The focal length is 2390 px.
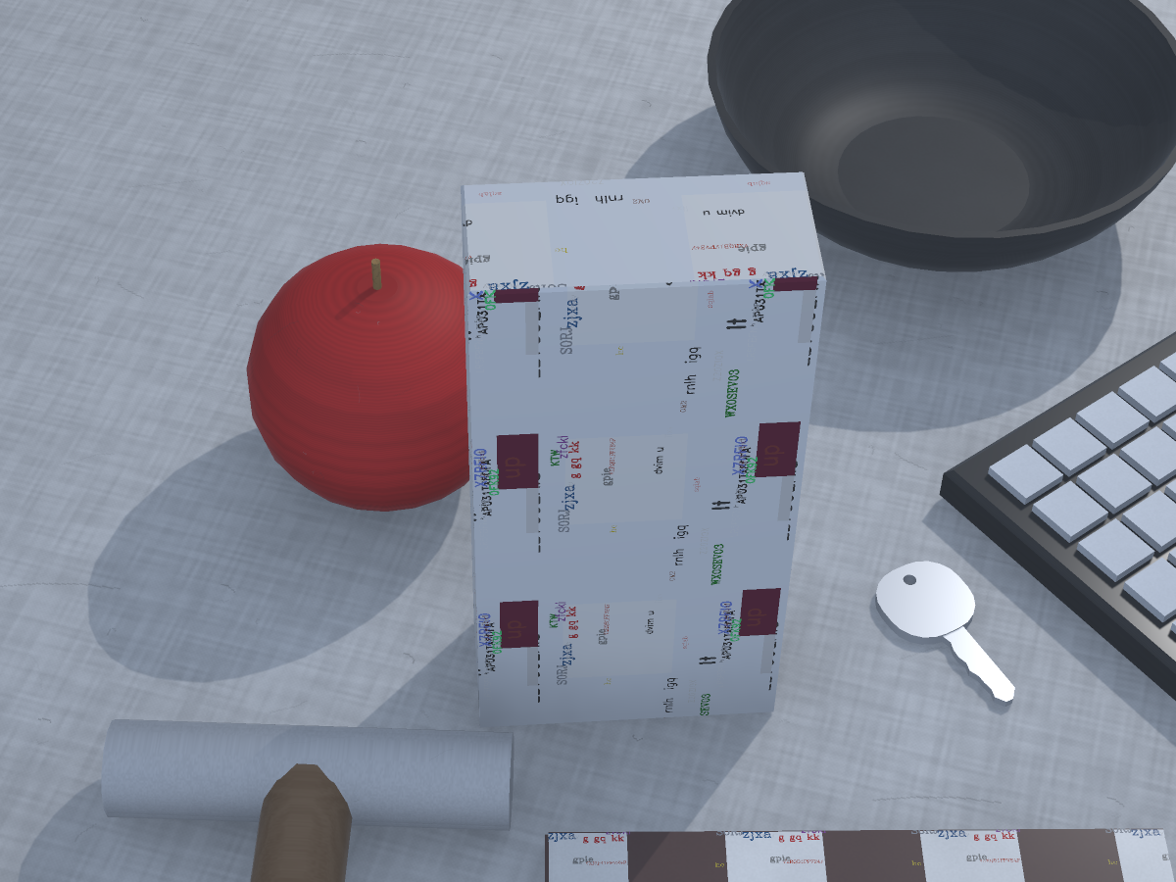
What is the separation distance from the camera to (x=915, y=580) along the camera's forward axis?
72.1 centimetres

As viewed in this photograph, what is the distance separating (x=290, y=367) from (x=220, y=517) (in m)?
0.068

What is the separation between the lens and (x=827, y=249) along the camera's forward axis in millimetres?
825

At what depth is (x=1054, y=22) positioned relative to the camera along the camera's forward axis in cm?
86.2

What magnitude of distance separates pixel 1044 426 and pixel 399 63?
0.289 meters

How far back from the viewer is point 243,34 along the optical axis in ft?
2.953

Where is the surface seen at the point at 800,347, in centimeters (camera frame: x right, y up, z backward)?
(5.1, 2.3, -58.0)

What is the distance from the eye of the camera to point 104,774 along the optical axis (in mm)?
644

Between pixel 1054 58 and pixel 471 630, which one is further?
pixel 1054 58

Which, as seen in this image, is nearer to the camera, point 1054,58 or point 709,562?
point 709,562

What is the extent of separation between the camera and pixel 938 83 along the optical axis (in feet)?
2.868

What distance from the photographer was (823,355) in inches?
31.08

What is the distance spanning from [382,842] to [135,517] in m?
0.143

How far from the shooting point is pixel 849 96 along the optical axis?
0.868 metres

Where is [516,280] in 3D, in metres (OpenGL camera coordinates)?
(-0.017, 0.038, -0.561)

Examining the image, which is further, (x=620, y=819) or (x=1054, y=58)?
(x=1054, y=58)

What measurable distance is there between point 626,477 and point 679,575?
43 millimetres
